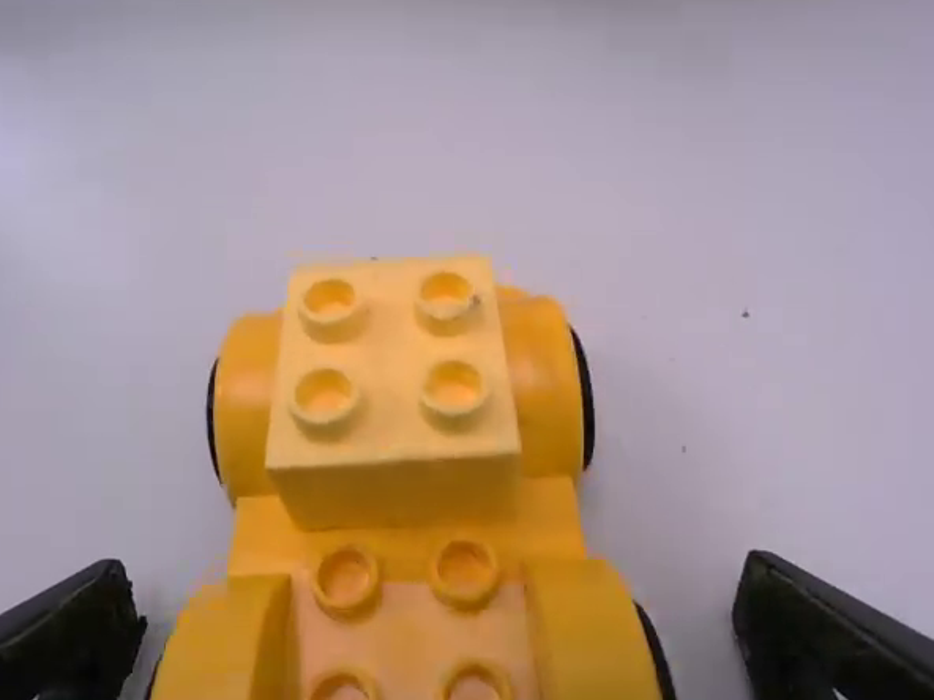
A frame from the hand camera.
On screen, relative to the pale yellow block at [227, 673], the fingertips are higher.
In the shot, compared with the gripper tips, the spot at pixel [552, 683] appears lower.
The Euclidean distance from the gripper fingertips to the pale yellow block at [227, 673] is 3.4 cm.
